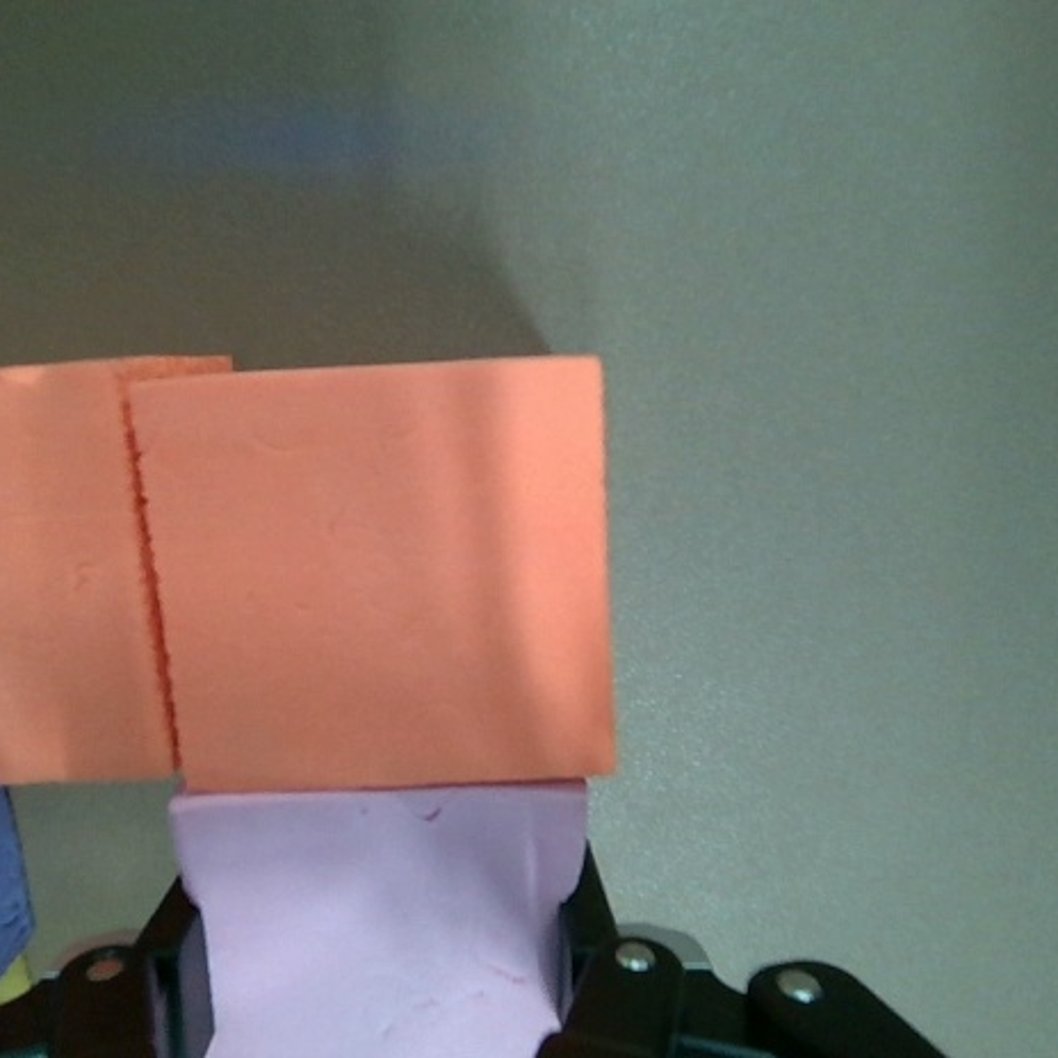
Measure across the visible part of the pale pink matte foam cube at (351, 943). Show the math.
Real size ~ 5.1 cm
Edge pixels: (207, 947), (560, 938)
Size in pixels = sqrt((560 - 207)**2 + (947 - 938)**2) = 353 px
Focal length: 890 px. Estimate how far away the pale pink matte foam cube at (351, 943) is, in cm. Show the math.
Distance = focal length * real size / size in pixels = 890 * 5.1 / 353 = 12.9 cm
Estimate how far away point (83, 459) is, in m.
0.118
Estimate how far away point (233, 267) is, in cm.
16.8
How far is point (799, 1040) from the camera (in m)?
0.097
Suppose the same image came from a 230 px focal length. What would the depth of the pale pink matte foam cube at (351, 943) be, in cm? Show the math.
Distance = focal length * real size / size in pixels = 230 * 5.1 / 353 = 3.3 cm
